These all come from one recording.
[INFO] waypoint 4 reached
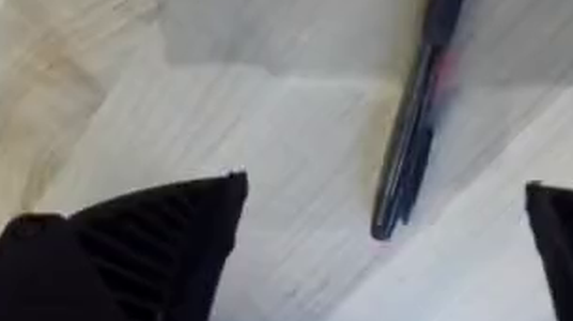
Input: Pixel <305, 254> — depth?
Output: Maybe 310 millimetres.
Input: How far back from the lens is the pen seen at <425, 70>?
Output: Estimated at 244 millimetres.
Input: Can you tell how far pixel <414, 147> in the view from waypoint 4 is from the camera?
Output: I'd estimate 262 millimetres.
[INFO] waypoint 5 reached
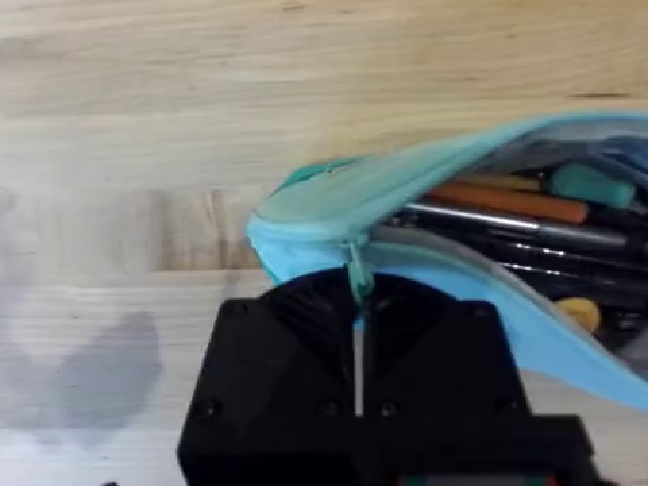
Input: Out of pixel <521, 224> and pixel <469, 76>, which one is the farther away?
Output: Farther: pixel <469, 76>
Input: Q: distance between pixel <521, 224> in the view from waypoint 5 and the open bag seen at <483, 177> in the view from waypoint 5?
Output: About 30 millimetres.
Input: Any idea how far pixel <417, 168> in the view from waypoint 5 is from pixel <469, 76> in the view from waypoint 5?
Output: Straight line: 105 millimetres.
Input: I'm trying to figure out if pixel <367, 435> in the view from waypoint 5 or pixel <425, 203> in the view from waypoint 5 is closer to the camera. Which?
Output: Pixel <367, 435> in the view from waypoint 5, I think.
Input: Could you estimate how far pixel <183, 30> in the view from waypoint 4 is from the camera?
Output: Estimated at 252 millimetres.
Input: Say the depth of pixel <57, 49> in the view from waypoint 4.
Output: It's about 263 millimetres away.
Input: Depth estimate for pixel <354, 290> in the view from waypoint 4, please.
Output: Estimated at 319 millimetres.
